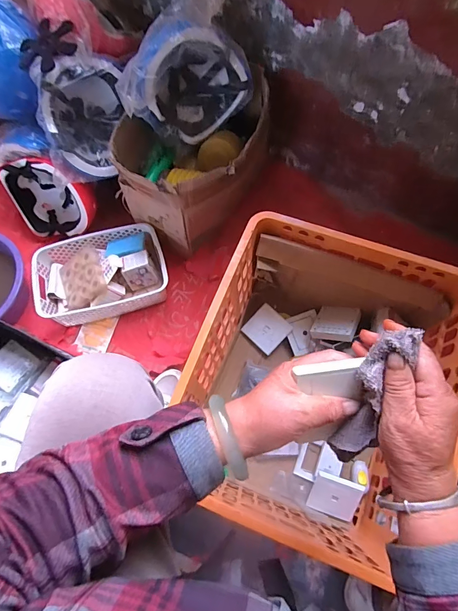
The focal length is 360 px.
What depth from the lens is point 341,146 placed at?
89.9 centimetres

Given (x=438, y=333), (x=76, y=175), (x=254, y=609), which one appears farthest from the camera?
(x=76, y=175)

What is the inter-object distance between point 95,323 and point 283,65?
0.727 meters

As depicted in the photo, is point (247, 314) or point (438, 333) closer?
point (438, 333)

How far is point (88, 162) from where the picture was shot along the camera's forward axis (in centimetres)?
81.0

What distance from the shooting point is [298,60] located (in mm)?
752

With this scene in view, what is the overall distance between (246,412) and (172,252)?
2.190 feet

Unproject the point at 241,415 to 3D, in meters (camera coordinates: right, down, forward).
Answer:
(0.011, 0.092, 0.301)

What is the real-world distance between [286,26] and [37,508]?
0.861 metres

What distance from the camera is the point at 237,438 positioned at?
0.974ft

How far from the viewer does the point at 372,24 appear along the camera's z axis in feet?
2.072

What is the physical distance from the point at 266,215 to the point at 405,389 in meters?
0.421

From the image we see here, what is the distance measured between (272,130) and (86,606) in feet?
3.266

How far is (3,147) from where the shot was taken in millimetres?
804

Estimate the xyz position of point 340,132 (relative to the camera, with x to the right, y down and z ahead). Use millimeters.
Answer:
(269, -419, 870)

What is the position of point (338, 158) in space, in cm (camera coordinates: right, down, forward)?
(28.2, -37.8, 92.6)

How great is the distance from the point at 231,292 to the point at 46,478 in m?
0.401

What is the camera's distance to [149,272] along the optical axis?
0.839m

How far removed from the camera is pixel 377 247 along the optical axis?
62.1cm

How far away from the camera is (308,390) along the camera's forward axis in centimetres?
30.5

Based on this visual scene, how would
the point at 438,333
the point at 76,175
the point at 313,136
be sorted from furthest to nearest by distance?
the point at 313,136 > the point at 76,175 > the point at 438,333

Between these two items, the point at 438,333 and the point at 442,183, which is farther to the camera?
the point at 442,183

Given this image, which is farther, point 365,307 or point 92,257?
point 92,257
